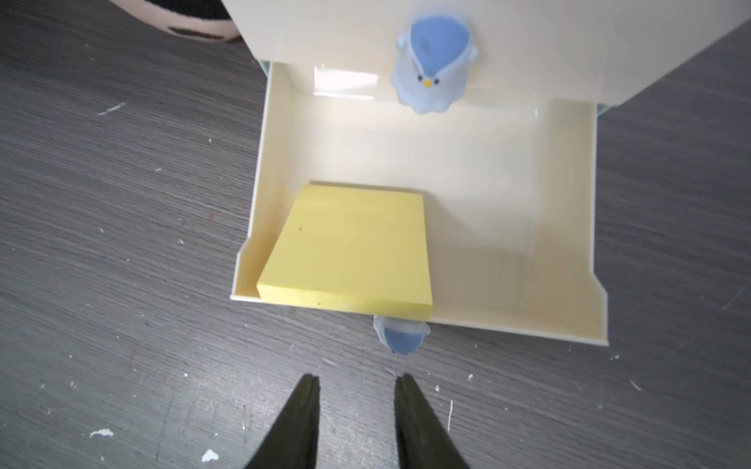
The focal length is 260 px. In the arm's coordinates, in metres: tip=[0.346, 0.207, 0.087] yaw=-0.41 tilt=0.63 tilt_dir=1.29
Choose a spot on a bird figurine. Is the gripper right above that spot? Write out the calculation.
Bird figurine: at (439, 52)
Going straight down, the gripper lands at: (375, 341)
Error right in the image: about 0.027 m
Error up in the image: about 0.106 m
Image right, in the arm's axes = (cos(yaw), sin(yaw)) = (cos(-0.41), sin(-0.41)) = (0.917, -0.399)
Image up, in the arm's axes = (-sin(yaw), cos(yaw)) = (0.399, 0.917)
Move = error right * image right + error up * image up = 0.027 * (0.917, -0.399) + 0.106 * (0.399, 0.917) = (0.067, 0.086) m
Goal = tip + move = (0.346, 0.207) + (0.067, 0.086) = (0.413, 0.293) m
Length of the move = sqrt(0.067^2 + 0.086^2) = 0.109 m
Lined up (within 0.02 m)? 0.109 >= 0.02, so no
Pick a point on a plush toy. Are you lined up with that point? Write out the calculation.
Plush toy: at (199, 20)
Going straight down, the gripper lands at: (375, 341)
Error right in the image: about -0.094 m
Error up in the image: about 0.168 m
Image right, in the arm's axes = (cos(yaw), sin(yaw)) = (cos(-0.41), sin(-0.41)) = (0.917, -0.399)
Image up, in the arm's axes = (-sin(yaw), cos(yaw)) = (0.399, 0.917)
Move = error right * image right + error up * image up = -0.094 * (0.917, -0.399) + 0.168 * (0.399, 0.917) = (-0.019, 0.192) m
Goal = tip + move = (0.346, 0.207) + (-0.019, 0.192) = (0.327, 0.399) m
Length of the move = sqrt((-0.019)^2 + 0.192^2) = 0.193 m
Lined up (within 0.02 m)? 0.193 >= 0.02, so no
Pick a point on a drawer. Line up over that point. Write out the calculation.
Drawer: at (499, 167)
Going straight down, the gripper lands at: (375, 341)
Error right in the image: about 0.081 m
Error up in the image: about 0.104 m
Image right, in the arm's axes = (cos(yaw), sin(yaw)) = (cos(-0.41), sin(-0.41)) = (0.917, -0.399)
Image up, in the arm's axes = (-sin(yaw), cos(yaw)) = (0.399, 0.917)
Move = error right * image right + error up * image up = 0.081 * (0.917, -0.399) + 0.104 * (0.399, 0.917) = (0.116, 0.063) m
Goal = tip + move = (0.346, 0.207) + (0.116, 0.063) = (0.462, 0.270) m
Length of the move = sqrt(0.116^2 + 0.063^2) = 0.132 m
Lined up before the move (within 0.02 m)? 0.132 >= 0.02, so no
